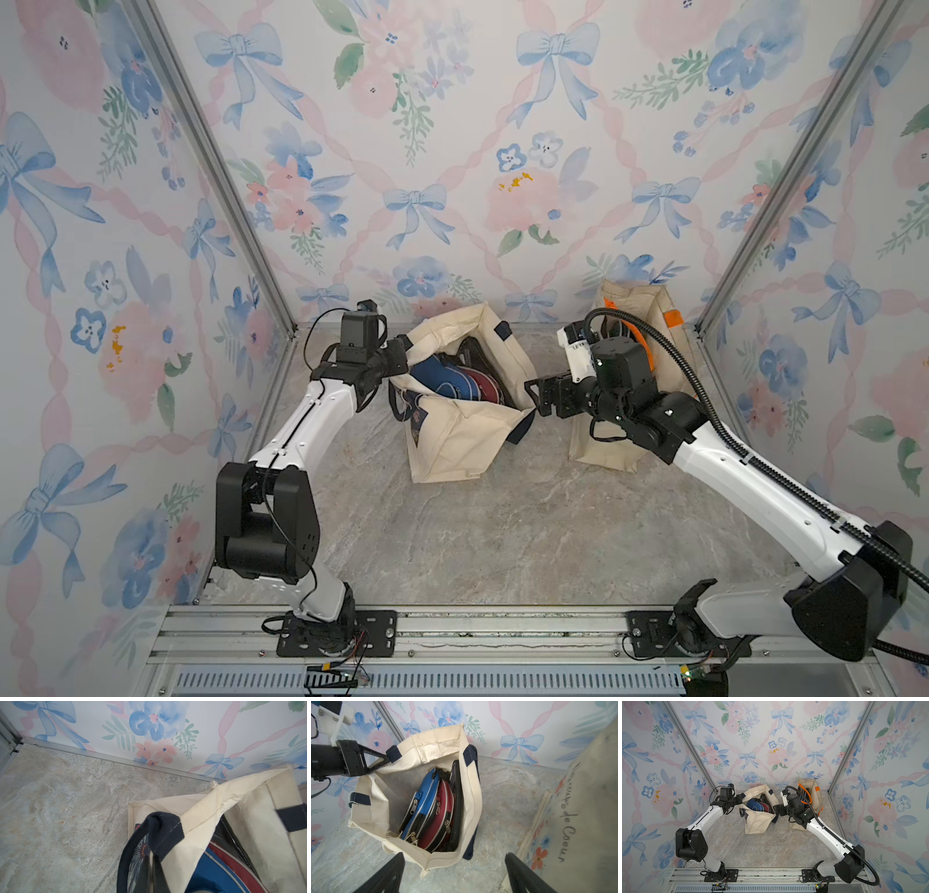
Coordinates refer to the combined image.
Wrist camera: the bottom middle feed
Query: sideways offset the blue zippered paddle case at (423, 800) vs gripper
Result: Should be 9.5 centimeters left.
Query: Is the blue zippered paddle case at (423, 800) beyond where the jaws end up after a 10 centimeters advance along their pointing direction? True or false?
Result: True.
